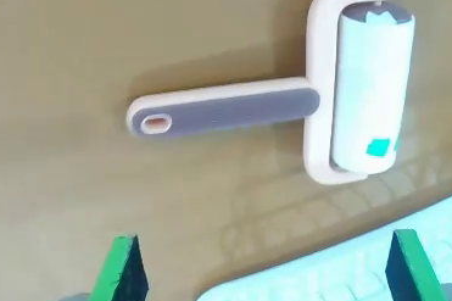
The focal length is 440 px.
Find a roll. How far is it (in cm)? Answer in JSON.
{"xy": [375, 29], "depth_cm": 24.2}
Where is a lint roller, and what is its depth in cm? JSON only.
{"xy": [349, 99], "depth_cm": 26.9}
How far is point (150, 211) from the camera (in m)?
0.295
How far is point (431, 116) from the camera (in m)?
0.338
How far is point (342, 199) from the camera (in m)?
0.349
